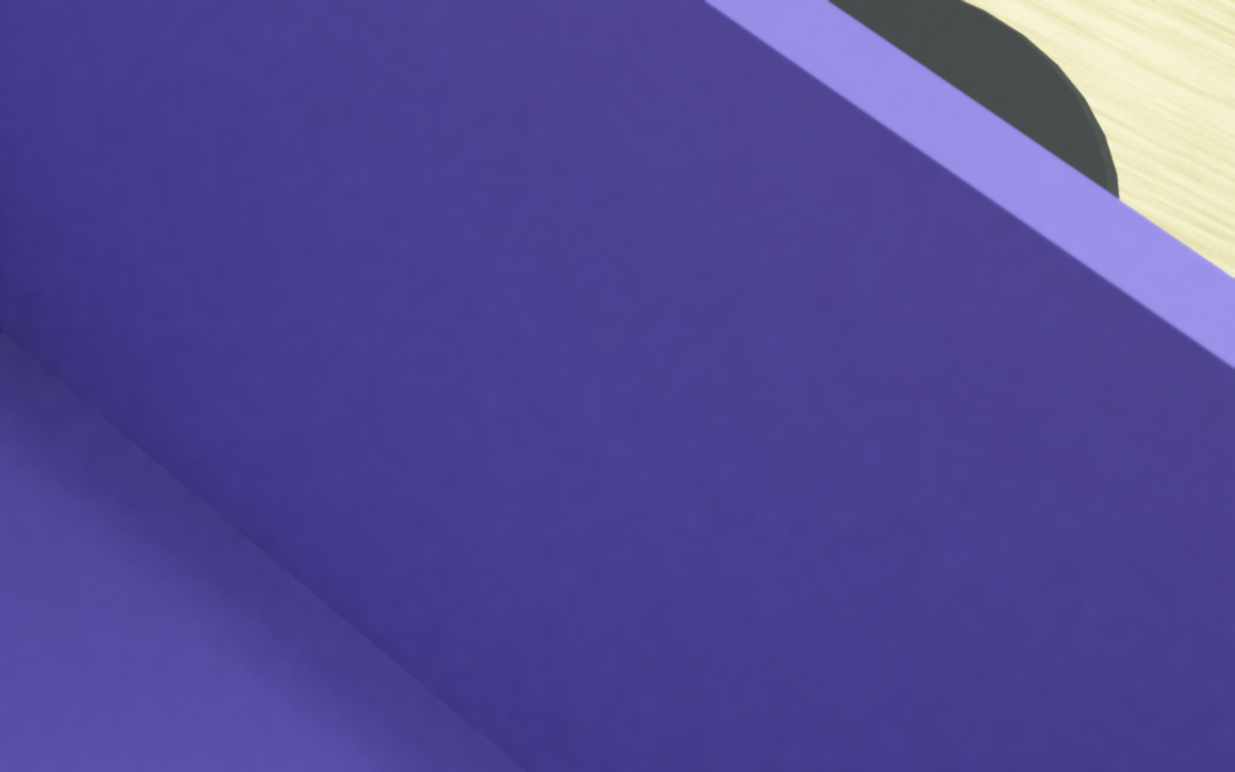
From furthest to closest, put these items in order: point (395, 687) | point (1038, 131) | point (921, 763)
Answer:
point (395, 687) > point (1038, 131) > point (921, 763)

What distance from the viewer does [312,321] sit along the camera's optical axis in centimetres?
46.4

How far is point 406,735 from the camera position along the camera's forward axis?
0.53m

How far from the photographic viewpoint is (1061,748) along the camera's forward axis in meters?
0.38

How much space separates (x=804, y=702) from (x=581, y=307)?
0.07 m

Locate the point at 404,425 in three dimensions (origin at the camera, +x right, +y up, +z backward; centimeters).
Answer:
(-3.1, -0.6, -46.5)

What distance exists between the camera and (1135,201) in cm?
59.2

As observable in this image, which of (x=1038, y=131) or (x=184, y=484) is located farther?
(x=184, y=484)

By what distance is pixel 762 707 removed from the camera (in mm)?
438

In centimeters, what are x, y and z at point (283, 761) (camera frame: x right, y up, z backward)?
(-5.5, -6.1, -52.5)

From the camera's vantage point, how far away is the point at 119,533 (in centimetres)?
54.9

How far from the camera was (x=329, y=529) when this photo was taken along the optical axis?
1.693ft

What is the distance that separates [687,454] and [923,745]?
1.90 inches

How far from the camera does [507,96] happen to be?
1.234ft

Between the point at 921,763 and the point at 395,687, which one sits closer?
the point at 921,763

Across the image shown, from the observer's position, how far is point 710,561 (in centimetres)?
42.0

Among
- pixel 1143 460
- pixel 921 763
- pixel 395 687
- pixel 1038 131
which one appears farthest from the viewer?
pixel 395 687

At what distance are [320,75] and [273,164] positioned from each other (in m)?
0.03

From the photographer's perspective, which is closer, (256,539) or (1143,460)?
(1143,460)

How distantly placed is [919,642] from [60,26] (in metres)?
0.16

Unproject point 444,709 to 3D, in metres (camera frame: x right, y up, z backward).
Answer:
(-0.029, -0.053, -0.530)

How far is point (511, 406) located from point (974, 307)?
11.3 cm

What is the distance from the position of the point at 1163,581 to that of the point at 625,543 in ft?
0.36
